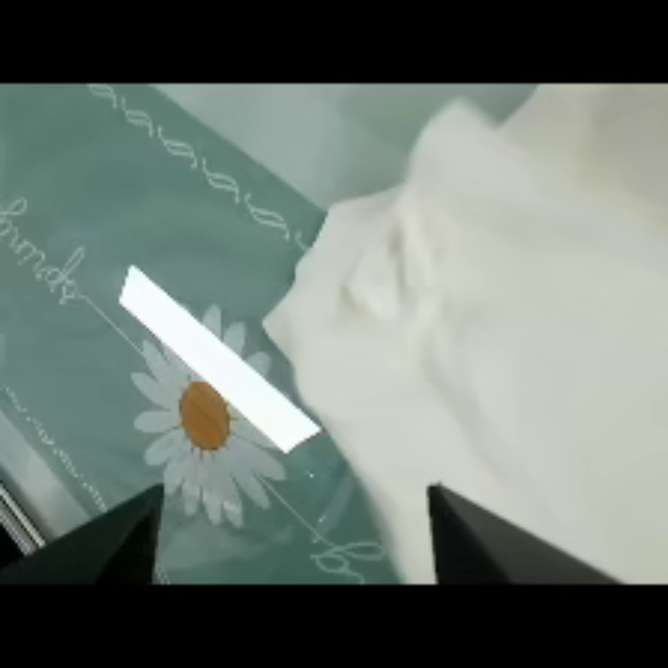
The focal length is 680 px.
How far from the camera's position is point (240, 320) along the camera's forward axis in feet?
1.181

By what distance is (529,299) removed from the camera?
10.18 inches

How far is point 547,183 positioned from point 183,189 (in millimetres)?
196

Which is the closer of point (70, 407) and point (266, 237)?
point (266, 237)

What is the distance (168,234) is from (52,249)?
11.8 cm

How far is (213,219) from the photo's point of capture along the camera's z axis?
1.176 ft

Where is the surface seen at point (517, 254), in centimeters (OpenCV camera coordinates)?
(8.6, -4.4, 25.8)

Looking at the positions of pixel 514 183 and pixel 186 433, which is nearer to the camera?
pixel 514 183

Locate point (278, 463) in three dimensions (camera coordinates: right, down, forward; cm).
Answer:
(-0.6, 4.9, 36.3)

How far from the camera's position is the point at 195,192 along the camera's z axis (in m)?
0.363

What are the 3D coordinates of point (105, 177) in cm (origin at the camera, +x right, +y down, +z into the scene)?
(-11.0, -11.6, 40.9)

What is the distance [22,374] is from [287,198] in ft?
0.942

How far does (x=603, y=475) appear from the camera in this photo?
0.833ft

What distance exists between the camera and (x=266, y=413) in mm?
361

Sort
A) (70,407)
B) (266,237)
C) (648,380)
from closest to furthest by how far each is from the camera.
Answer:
(648,380), (266,237), (70,407)

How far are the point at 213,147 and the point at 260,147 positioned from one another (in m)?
0.033

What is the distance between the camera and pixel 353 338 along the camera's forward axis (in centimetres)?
30.8

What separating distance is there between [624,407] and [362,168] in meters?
0.143

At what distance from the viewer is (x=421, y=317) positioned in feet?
0.944

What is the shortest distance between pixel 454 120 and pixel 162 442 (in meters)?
0.257

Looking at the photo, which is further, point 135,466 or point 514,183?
point 135,466

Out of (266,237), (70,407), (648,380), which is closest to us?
(648,380)

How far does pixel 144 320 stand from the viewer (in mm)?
412
